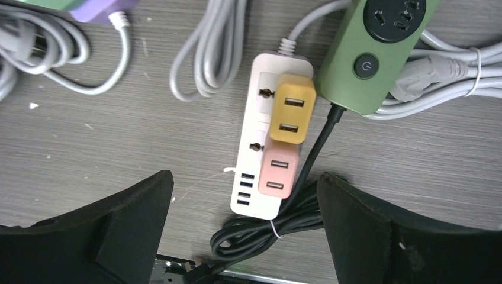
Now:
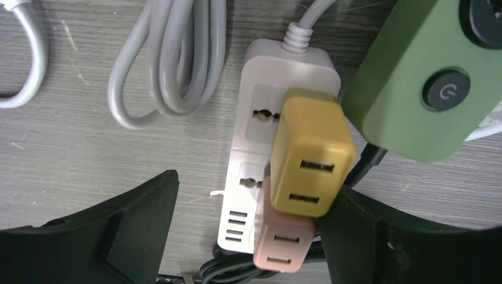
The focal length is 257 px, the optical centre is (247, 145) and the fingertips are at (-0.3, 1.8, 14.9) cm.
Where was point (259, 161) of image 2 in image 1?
[263, 128]
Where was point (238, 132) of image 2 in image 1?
[249, 107]
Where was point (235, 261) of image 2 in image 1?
[242, 227]
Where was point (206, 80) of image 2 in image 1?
[230, 70]
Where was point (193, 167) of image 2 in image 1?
[213, 146]
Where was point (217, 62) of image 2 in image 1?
[237, 61]
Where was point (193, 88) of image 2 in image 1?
[221, 75]
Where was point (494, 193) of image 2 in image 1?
[442, 172]
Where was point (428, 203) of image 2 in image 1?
[394, 182]
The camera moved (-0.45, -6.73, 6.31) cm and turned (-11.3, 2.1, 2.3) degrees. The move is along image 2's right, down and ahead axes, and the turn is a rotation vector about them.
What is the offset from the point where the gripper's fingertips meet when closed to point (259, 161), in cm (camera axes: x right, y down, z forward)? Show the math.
Match in image 1: (263, 128)
Lens distortion: small
Corrected for the turn = (263, 128) rotated by (11.3, -2.1, -2.3) degrees = (252, 75)
Shift in y = 75 - 161 = -86 px
Pixels from centre = 75 - 145 = -70 px
Depth = (focal length · move down - pixels from centre · move ahead) / shift = (257 · (-6.73) - (-70) · 6.31) / (-86) = (-1729.61 - (-441.7)) / (-86) = -1287.91 / (-86) = 15.0 cm
Right of the camera = (x - centre x) · depth / focal length = (259 - 247) · 15.0 / 257 = 0.7 cm
Down from the camera = (y - centre y) · depth / focal length = (161 - 145) · 15.0 / 257 = 0.9 cm
Offset = (right, down, depth) - fingertips = (0.7, 0.9, 15.0) - (-0.3, 1.8, 14.9) = (1.0, -0.9, 0.1) cm
Between the fingers? maybe
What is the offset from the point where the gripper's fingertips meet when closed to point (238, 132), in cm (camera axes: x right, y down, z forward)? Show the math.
Match in image 1: (249, 107)
Lens distortion: small
Corrected for the turn = (249, 107) rotated by (11.3, -2.1, -2.3) degrees = (237, 53)
Shift in y = 53 - 132 = -79 px
Pixels from centre = 53 - 145 = -92 px
Depth = (focal length · move down - pixels from centre · move ahead) / shift = (257 · (-6.73) - (-92) · 6.31) / (-79) = (-1729.61 - (-580.52)) / (-79) = -1149.09 / (-79) = 14.5 cm
Right of the camera = (x - centre x) · depth / focal length = (238 - 247) · 14.5 / 257 = -0.5 cm
Down from the camera = (y - centre y) · depth / focal length = (132 - 145) · 14.5 / 257 = -0.7 cm
Offset = (right, down, depth) - fingertips = (-0.5, -0.7, 14.5) - (-0.3, 1.8, 14.9) = (-0.2, -2.5, -0.4) cm
Between the fingers? no
